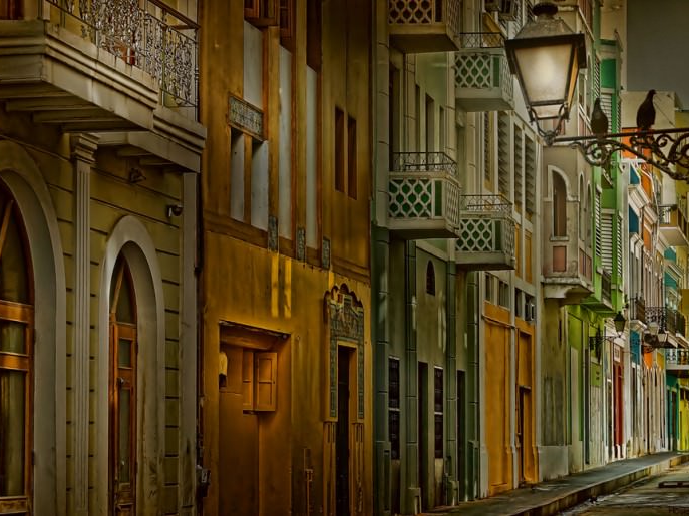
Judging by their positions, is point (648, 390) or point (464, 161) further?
point (648, 390)

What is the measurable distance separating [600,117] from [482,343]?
51.3ft

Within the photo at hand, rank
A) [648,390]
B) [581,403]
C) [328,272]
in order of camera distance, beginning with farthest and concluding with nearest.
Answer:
[648,390] > [581,403] > [328,272]

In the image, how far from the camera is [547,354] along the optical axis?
39.0m

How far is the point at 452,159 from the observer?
85.4ft

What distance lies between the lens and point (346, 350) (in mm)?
23563

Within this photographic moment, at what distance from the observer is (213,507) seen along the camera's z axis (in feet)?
60.2

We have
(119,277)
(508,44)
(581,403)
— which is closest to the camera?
(508,44)

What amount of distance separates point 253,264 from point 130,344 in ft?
10.6

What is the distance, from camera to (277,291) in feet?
67.4

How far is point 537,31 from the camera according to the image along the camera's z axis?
13753mm

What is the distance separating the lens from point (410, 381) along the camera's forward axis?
26.2 metres

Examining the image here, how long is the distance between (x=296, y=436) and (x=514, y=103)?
41.2 feet

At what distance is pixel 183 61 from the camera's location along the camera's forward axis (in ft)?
56.4

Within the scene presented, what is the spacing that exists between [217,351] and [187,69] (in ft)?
9.64

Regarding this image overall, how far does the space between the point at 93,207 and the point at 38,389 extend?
182 cm

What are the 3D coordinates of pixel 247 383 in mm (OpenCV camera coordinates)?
(-1048, 1351, 20498)

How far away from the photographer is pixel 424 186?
25.0 metres

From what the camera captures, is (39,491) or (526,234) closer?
(39,491)

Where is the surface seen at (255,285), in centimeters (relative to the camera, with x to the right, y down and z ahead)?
(-93, 28, 1980)

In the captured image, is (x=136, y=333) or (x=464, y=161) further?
(x=464, y=161)

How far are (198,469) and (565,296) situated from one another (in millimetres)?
21853

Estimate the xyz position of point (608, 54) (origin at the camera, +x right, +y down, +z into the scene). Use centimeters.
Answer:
(685, -529, 4942)
